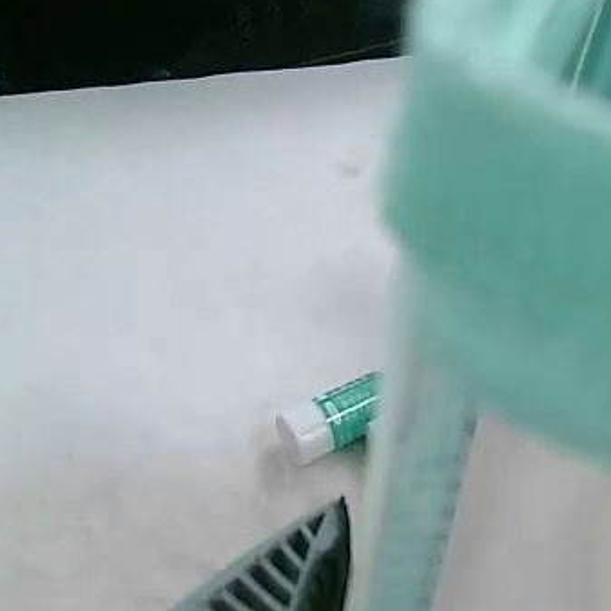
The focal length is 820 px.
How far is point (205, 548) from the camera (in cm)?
26.1
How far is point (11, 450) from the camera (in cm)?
28.3
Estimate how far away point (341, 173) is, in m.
0.406
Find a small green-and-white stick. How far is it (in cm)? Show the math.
Pixel: (329, 419)
Edge pixels: (283, 443), (376, 402)
Apparent size = sqrt((376 - 283)**2 + (443 - 402)**2) = 102 px
Physical size ~ 3.5 cm
Distance from the camera = focal length * physical size / apparent size = 820 * 3.5 / 102 = 28.1 cm
